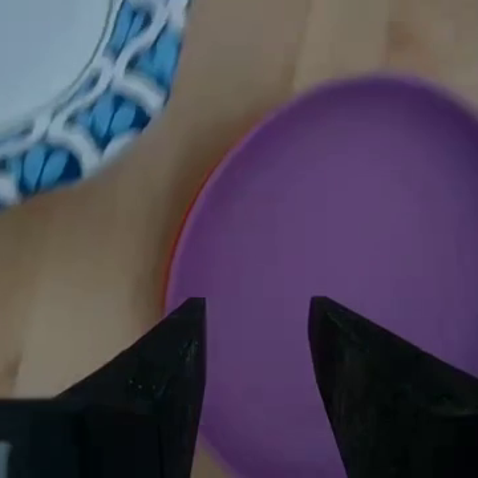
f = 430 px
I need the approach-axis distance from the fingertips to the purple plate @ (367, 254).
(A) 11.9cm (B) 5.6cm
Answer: (A) 11.9cm
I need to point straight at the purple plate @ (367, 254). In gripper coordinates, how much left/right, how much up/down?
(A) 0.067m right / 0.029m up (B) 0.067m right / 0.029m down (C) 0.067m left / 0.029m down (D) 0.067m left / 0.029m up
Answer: (B) 0.067m right / 0.029m down
